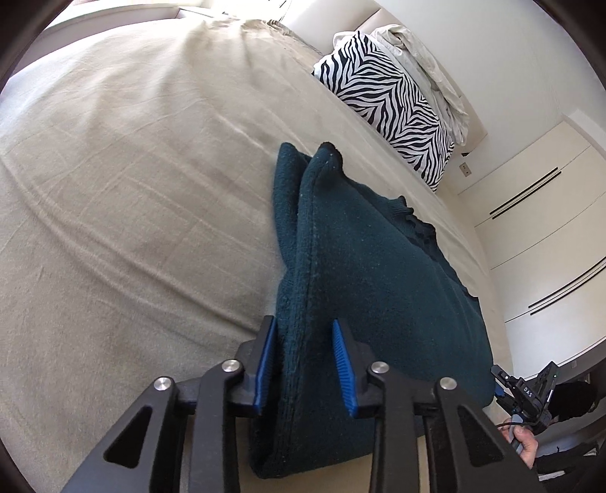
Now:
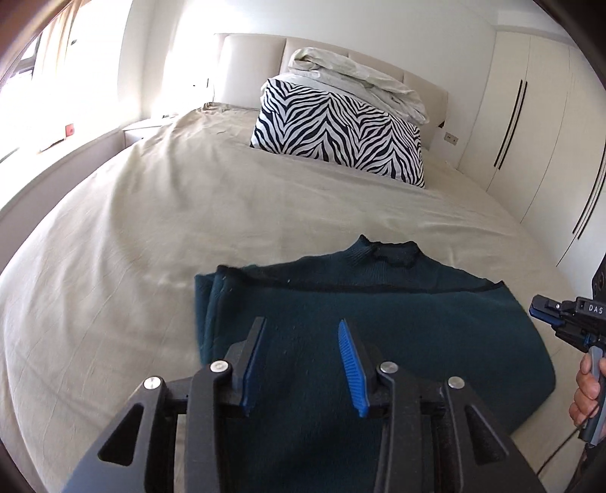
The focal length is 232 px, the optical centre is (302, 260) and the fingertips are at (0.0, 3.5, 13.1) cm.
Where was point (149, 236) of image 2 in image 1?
[222, 88]
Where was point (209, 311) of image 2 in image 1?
[306, 176]
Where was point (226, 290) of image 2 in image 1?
[330, 165]
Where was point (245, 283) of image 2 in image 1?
[339, 172]
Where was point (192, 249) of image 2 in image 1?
[269, 121]
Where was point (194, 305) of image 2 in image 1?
[273, 169]
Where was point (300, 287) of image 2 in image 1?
[370, 201]
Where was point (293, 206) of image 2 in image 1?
[350, 142]
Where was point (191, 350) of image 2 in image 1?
[262, 212]
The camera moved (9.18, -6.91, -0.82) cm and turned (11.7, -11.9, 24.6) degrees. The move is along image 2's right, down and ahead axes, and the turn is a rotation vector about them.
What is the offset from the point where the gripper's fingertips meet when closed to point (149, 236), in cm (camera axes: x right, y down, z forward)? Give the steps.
In image 1: (222, 88)
Lens distortion: noticeable, but triangulation still works here
Without the rotation = (222, 88) rotated by (-11.7, 11.9, -24.6) degrees = (233, 190)
Disparity in x = 233 − 149 = 84 px
Pixels from centre = 233 − 302 = -69 px
Depth = (focal length × move right − pixels from centre × move ahead) ÷ disparity = (232 × 9.18 − (-69) × (-0.82)) ÷ 84 = (2129.76 − 56.58) ÷ 84 = 2073.18 ÷ 84 = 24.7 cm
Right of the camera ≈ -19.4 cm
Down from the camera ≈ -3.0 cm
Offset = (right, down, depth) − fingertips = (-19.4, -3.0, 24.7) − (0.0, 3.5, 13.1) = (-19.4, -6.5, 11.6) cm
Would the fingertips close on that exact spot? no
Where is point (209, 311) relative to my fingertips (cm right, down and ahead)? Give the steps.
In image 1: (306, 176)
Lens distortion: small
Without the rotation = (306, 176) rotated by (-11.7, 11.9, -24.6) degrees = (328, 220)
Disparity in x = 328 − 209 = 119 px
Pixels from centre = 328 − 302 = 26 px
Depth = (focal length × move right − pixels from centre × move ahead) ÷ disparity = (232 × 9.18 − 26 × (-0.82)) ÷ 119 = (2129.76 − (-21.32)) ÷ 119 = 2151.08 ÷ 119 = 18.1 cm
Right of the camera ≈ -7.8 cm
Down from the camera ≈ 4.3 cm
Offset = (right, down, depth) − fingertips = (-7.8, 4.3, 18.1) − (0.0, 3.5, 13.1) = (-7.8, 0.8, 5.0) cm
Would the fingertips close on that exact spot? no
